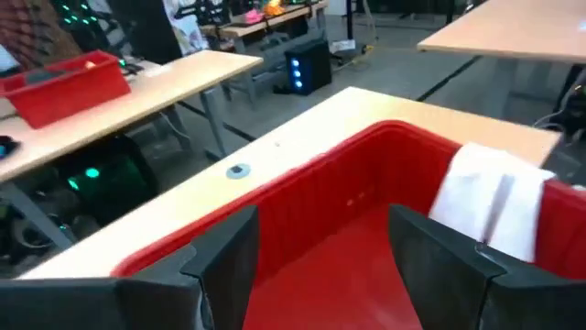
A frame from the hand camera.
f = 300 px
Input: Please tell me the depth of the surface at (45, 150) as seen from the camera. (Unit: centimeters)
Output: Approximately 126.0 centimeters.
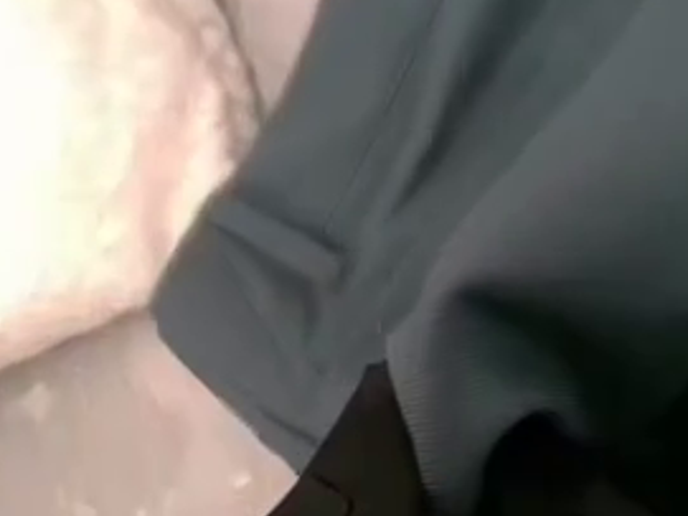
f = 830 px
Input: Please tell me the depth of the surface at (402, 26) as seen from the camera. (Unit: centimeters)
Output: Approximately 25.0 centimeters.
